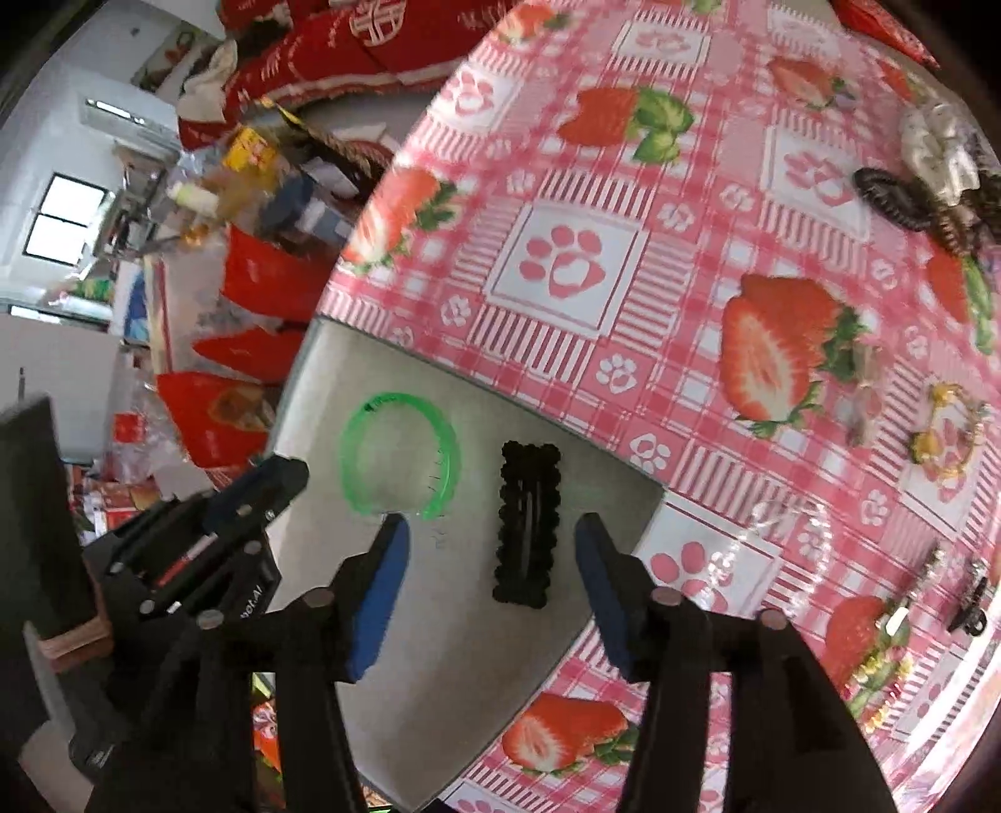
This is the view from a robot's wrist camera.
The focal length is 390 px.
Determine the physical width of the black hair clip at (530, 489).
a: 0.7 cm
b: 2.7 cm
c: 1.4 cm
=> b
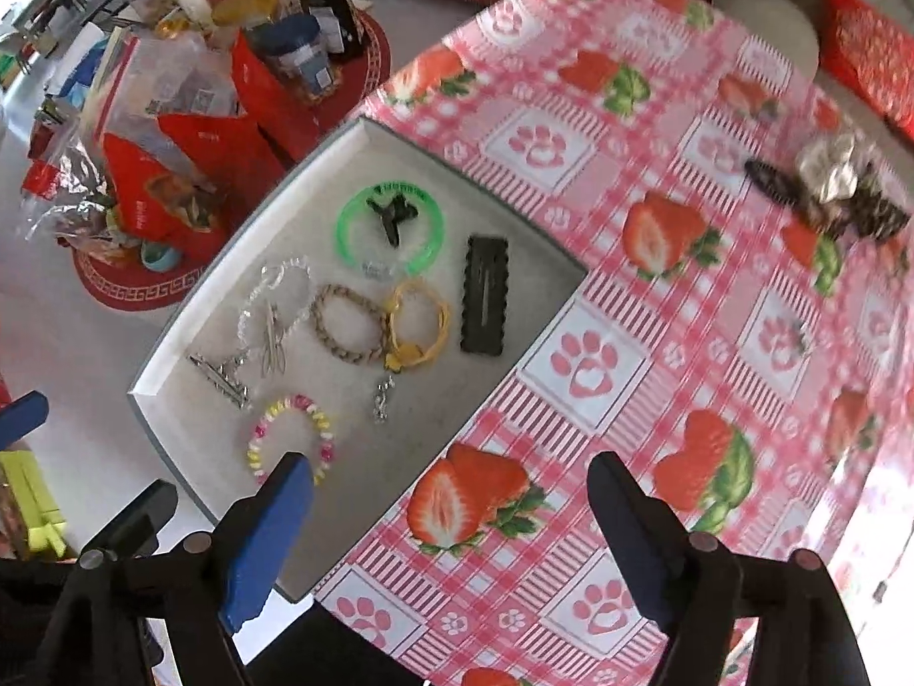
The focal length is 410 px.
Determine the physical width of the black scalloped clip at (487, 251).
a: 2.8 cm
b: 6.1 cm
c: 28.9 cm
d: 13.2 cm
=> a
